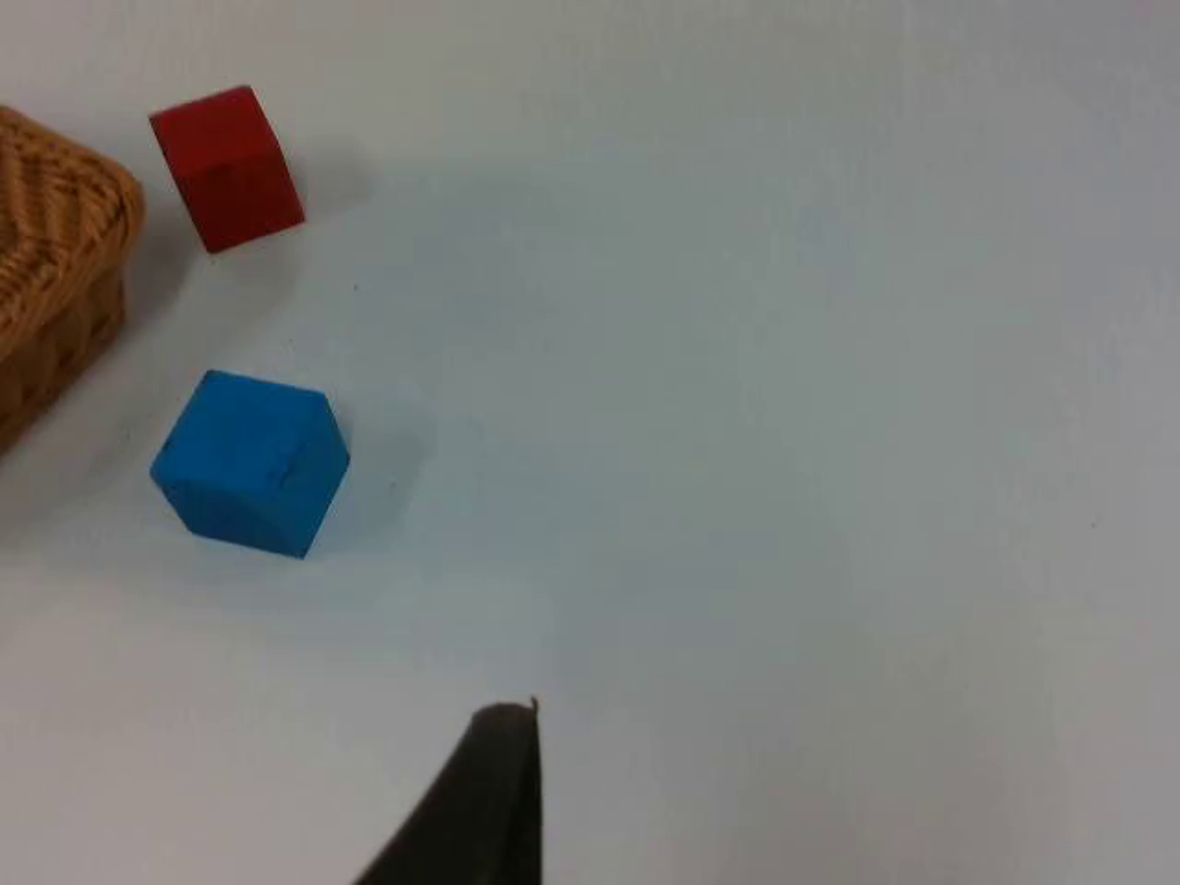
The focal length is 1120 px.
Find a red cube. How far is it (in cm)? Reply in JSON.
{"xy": [218, 142], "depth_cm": 50.5}
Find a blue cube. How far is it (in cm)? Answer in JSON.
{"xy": [251, 461], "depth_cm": 41.2}
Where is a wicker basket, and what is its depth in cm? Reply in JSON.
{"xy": [70, 207], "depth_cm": 49.3}
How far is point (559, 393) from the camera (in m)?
0.483
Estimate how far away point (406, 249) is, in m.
0.533
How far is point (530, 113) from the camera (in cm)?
58.1
